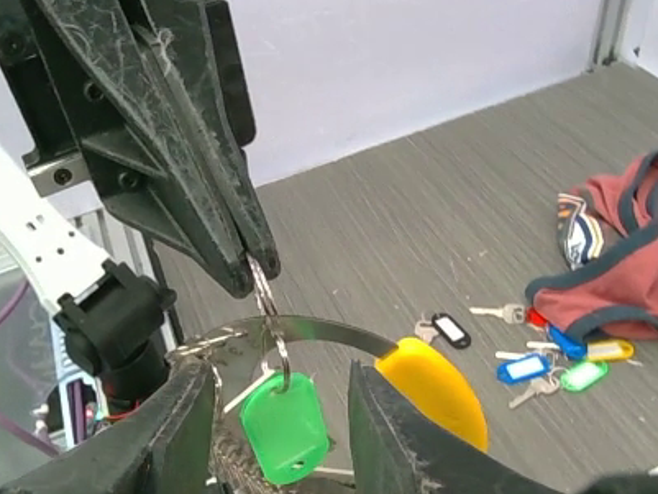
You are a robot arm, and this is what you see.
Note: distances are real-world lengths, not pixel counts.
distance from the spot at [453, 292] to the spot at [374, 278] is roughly 3.3 in
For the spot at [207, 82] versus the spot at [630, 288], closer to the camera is the spot at [207, 82].
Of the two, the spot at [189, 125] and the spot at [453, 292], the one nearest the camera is the spot at [189, 125].
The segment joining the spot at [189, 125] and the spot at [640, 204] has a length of 23.7 in.
